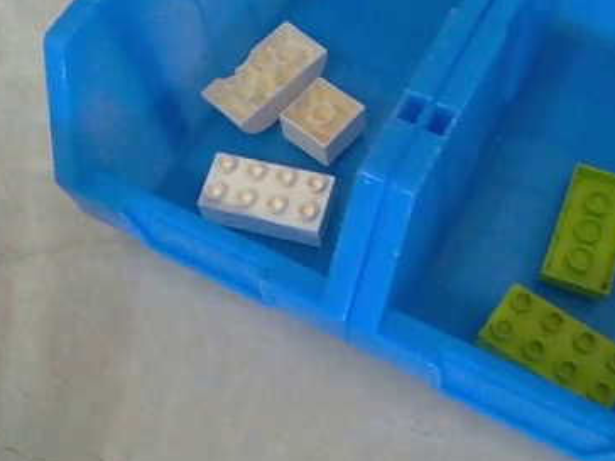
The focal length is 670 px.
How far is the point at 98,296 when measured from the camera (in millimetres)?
344

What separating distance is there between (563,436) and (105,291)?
23.1cm

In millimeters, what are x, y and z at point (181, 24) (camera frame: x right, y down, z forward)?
(-60, -98, 330)

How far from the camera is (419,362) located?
258 millimetres

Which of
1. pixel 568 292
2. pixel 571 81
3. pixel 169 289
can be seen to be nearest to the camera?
pixel 568 292

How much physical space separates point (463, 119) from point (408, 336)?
0.086 meters

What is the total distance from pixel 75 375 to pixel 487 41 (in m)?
0.242

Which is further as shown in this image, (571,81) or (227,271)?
(571,81)

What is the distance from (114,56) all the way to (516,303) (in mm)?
207

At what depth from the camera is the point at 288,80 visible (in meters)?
0.360

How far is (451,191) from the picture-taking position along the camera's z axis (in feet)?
0.947

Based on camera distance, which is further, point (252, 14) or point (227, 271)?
point (252, 14)

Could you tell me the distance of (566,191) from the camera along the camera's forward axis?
1.103ft

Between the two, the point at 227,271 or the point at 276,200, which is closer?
the point at 227,271

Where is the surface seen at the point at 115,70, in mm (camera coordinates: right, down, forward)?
(-84, -70, 301)

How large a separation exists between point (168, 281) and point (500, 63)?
19.0 centimetres

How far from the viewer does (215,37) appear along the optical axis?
1.181 feet

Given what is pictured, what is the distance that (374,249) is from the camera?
0.797ft

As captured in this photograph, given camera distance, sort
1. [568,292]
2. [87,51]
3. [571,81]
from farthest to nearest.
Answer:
1. [571,81]
2. [568,292]
3. [87,51]

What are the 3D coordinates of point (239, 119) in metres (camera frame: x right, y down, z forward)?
(-0.035, -0.057, 0.352)

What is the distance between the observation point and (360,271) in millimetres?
250

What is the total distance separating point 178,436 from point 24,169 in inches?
7.15

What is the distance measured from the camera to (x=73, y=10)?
10.88 inches
